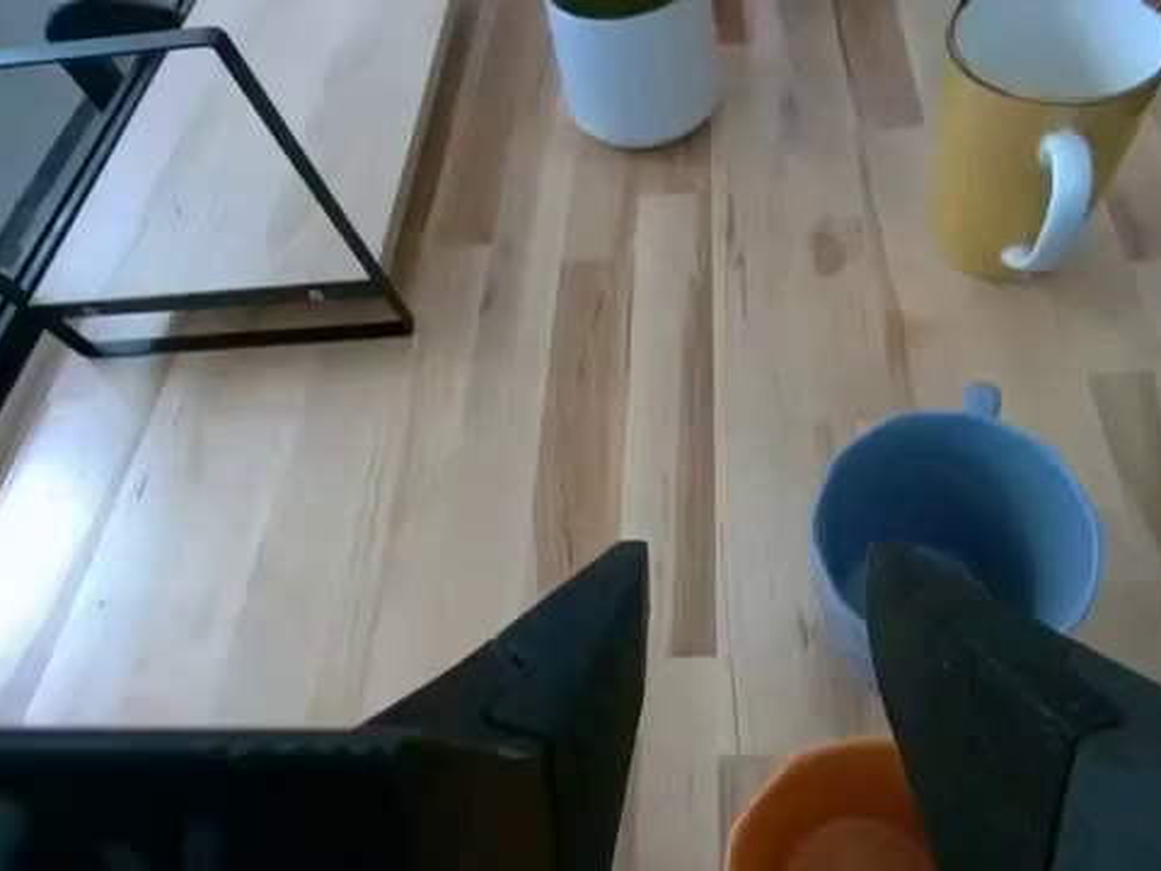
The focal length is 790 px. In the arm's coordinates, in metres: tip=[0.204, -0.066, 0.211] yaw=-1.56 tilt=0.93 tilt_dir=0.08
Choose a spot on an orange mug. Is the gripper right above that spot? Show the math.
Orange mug: pixel (826, 818)
Where the gripper would land: (782, 782)
Offset right in the image ≈ 0.015 m
Offset up in the image ≈ -0.002 m
Image right, in the arm's axes = (cos(yaw), sin(yaw)) = (cos(-1.56), sin(-1.56)) = (0.011, -1.000)
Image up, in the arm's axes = (-sin(yaw), cos(yaw)) = (1.000, 0.011)
Move = offset right * image right + offset up * image up = 0.015 * (0.011, -1.000) + (-0.002) * (1.000, 0.011) = (-0.002, -0.015) m
Target = tip + move = (0.204, -0.066) + (-0.002, -0.015) = (0.202, -0.081) m
Distance to move = sqrt((-0.002)^2 + (-0.015)^2) = 0.015 m
Lined up (within 0.02 m)? 0.015 < 0.02, so yes
